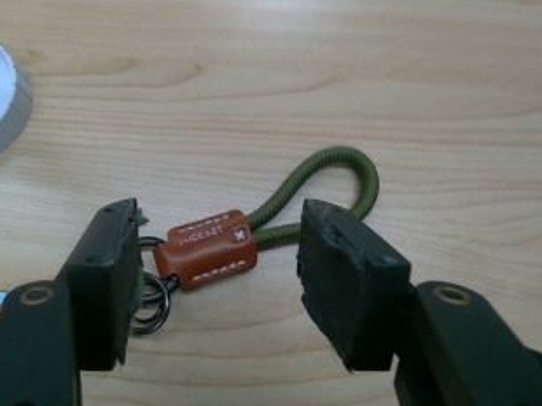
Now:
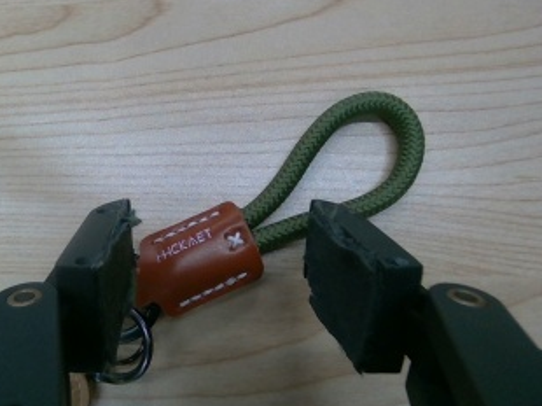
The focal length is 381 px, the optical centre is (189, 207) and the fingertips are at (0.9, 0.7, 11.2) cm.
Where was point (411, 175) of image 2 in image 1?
[368, 206]
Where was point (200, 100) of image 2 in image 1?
[221, 137]
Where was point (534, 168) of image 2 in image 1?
[455, 214]
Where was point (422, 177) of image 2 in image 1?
[375, 211]
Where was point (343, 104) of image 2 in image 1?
[324, 152]
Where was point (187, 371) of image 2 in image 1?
[191, 335]
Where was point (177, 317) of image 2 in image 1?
[187, 292]
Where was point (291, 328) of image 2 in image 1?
[273, 309]
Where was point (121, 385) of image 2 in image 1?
[138, 340]
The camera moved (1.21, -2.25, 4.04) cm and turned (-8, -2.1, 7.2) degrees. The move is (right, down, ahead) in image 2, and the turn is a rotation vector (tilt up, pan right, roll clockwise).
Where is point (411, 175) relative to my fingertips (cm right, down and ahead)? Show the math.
In image 1: (368, 206)
Lens distortion: small
Corrected for the turn = (368, 206) rotated by (8, 2.1, -7.2) degrees = (383, 128)
Disparity in y = 128 - 175 = -47 px
Pixels from centre = 128 - 207 = -79 px
Depth = (focal length * move down - pixels from centre * move ahead) / disparity = (381 * (-2.25) - (-79) * 4.04) / (-47) = (-857.25 - (-319.16)) / (-47) = -538.09 / (-47) = 11.4 cm
Right of the camera = (x - centre x) * depth / focal length = (411 - 189) * 11.4 / 381 = 6.6 cm
Down from the camera = (y - centre y) * depth / focal length = (175 - 207) * 11.4 / 381 = -1.0 cm
From the fingertips = (right, down, depth) - fingertips = (6.6, -1.0, 11.4) - (0.9, 0.7, 11.2) = (5.7, -1.7, 0.2) cm
If I closed now, would that point be between the fingertips? no
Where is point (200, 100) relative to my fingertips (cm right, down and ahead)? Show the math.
In image 1: (221, 137)
Lens distortion: small
Corrected for the turn = (221, 137) rotated by (8, 2.1, -7.2) degrees = (224, 75)
Disparity in y = 75 - 100 = -25 px
Pixels from centre = 75 - 207 = -132 px
Depth = (focal length * move down - pixels from centre * move ahead) / disparity = (381 * (-2.25) - (-132) * 4.04) / (-25) = (-857.25 - (-533.28)) / (-25) = -323.97 / (-25) = 13.0 cm
Right of the camera = (x - centre x) * depth / focal length = (200 - 189) * 13.0 / 381 = 0.4 cm
Down from the camera = (y - centre y) * depth / focal length = (100 - 207) * 13.0 / 381 = -3.7 cm
From the fingertips = (right, down, depth) - fingertips = (0.4, -3.7, 13.0) - (0.9, 0.7, 11.2) = (-0.5, -4.4, 1.8) cm
If I closed now, would that point be between the fingertips? no
